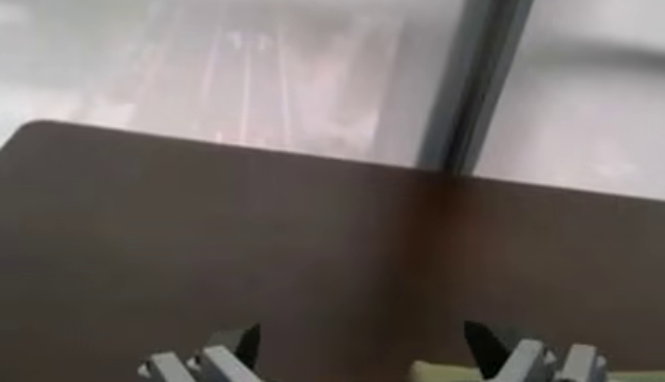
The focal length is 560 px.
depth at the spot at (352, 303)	45.0 cm
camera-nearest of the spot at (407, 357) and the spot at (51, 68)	The spot at (407, 357)
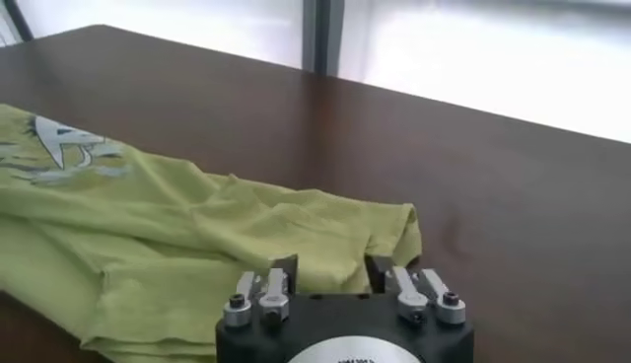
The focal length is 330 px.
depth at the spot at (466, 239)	33.3 cm
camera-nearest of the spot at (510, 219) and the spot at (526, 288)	The spot at (526, 288)
